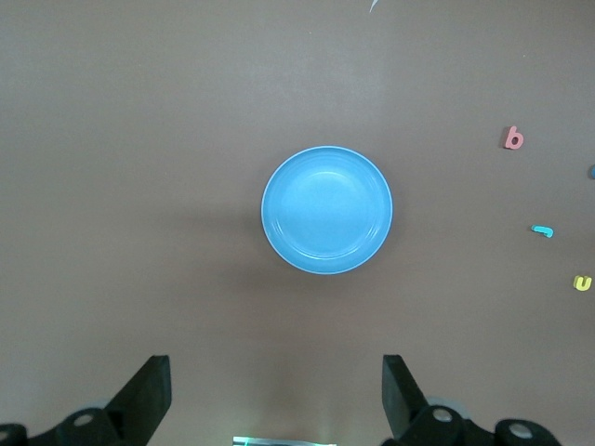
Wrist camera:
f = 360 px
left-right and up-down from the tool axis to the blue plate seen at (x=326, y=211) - 51 millimetres right and 51 millimetres up
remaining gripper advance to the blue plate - 404 millimetres
